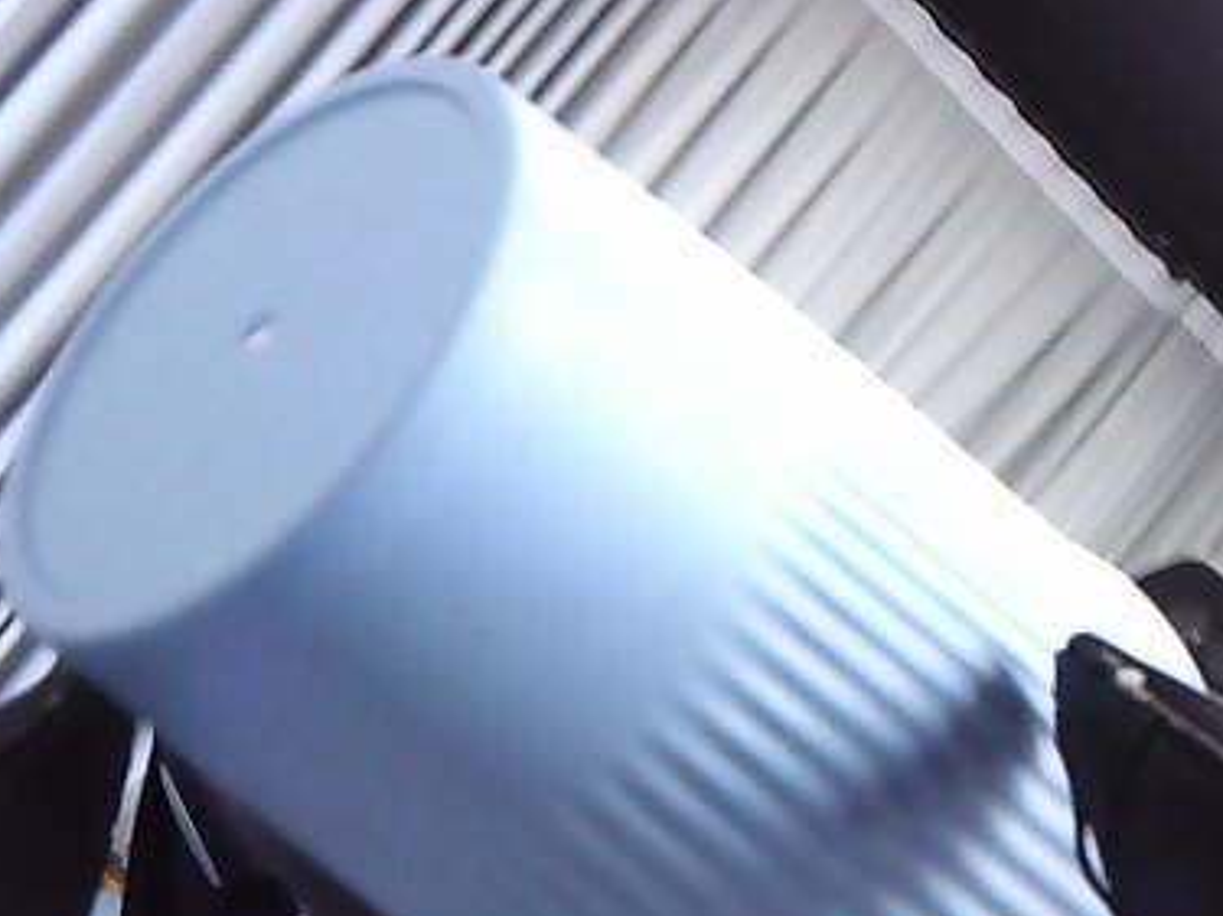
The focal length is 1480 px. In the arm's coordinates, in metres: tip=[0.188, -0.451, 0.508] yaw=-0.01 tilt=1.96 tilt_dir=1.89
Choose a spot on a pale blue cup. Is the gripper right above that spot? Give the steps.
Pale blue cup: pixel (510, 585)
Where the gripper would land: (597, 688)
Offset right in the image ≈ -0.011 m
Offset up in the image ≈ -0.015 m (measured parallel to the ground, though from here the point appears above the landing spot)
Image right, in the arm's axes = (cos(yaw), sin(yaw)) = (cos(-0.01), sin(-0.01)) = (1.000, -0.010)
Image up, in the arm's axes = (-sin(yaw), cos(yaw)) = (0.010, 1.000)
Move = offset right * image right + offset up * image up = -0.011 * (1.000, -0.010) + (-0.015) * (0.010, 1.000) = (-0.011, -0.015) m
New position = tip + move = (0.188, -0.451) + (-0.011, -0.015) = (0.177, -0.466) m
Distance to move = sqrt((-0.011)^2 + (-0.015)^2) = 0.019 m
Lined up (within 0.02 m)? 0.019 < 0.02, so yes
